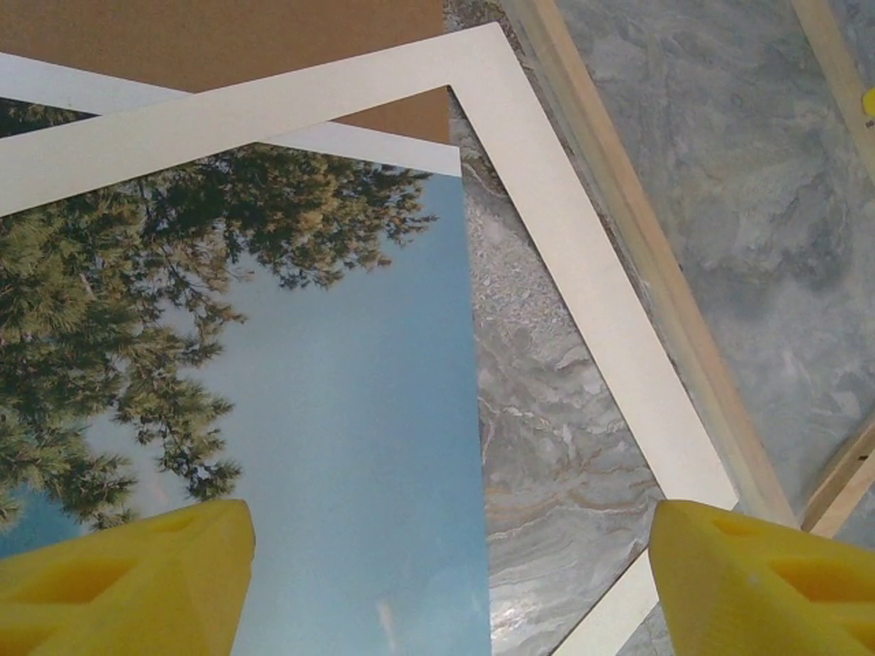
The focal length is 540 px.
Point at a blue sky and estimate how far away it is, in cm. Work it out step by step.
Location: (347, 379)
Endpoints: (224, 429), (476, 414)
Apparent size = √((476 − 224)² + (429 − 414)²) = 252 px
Actual size ≈ 10.5 cm
Distance = focal length × actual size ÷ apparent size = 540 × 10.5 ÷ 252 = 22.5 cm
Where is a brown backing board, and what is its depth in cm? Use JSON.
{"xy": [193, 44], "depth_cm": 21.4}
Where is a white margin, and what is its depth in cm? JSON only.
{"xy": [49, 164], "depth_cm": 18.3}
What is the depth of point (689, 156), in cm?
35.2
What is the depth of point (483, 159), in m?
0.27
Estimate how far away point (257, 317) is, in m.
0.20
